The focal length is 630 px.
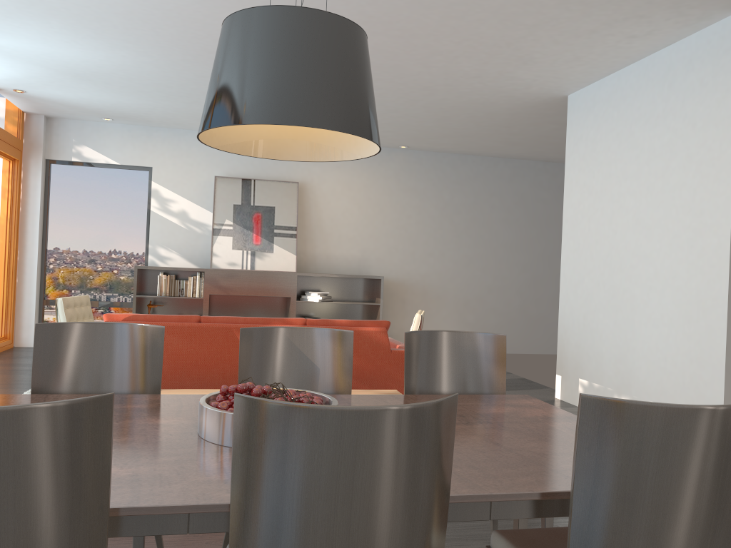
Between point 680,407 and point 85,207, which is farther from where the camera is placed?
point 85,207

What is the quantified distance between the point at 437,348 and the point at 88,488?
189cm

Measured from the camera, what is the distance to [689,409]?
134cm

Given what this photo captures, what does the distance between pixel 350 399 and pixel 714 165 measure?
3534 mm

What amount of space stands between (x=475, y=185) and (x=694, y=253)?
5551mm

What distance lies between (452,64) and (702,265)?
8.97ft

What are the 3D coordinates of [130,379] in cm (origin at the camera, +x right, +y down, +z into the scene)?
(-95, 45, 255)

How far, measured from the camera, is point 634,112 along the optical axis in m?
5.50

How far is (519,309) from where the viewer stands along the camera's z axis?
10.3 meters

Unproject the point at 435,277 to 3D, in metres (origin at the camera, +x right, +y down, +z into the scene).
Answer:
(1.10, 0.14, 9.95)

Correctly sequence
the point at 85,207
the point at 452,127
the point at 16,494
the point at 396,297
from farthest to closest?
1. the point at 396,297
2. the point at 85,207
3. the point at 452,127
4. the point at 16,494

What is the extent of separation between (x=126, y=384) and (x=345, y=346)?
90 centimetres

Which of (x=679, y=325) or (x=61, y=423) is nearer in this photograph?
(x=61, y=423)

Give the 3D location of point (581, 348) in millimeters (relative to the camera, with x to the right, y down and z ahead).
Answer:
(2094, 777, 6137)

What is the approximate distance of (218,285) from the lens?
8.56 metres

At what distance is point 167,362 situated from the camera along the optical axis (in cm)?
446

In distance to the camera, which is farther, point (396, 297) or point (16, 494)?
point (396, 297)

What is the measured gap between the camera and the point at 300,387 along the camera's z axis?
271 cm

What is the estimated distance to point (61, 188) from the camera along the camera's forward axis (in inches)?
347

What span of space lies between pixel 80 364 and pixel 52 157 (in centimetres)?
723

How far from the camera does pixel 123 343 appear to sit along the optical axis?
2574 mm

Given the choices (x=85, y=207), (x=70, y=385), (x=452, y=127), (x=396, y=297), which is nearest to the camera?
(x=70, y=385)

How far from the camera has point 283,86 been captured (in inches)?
67.4
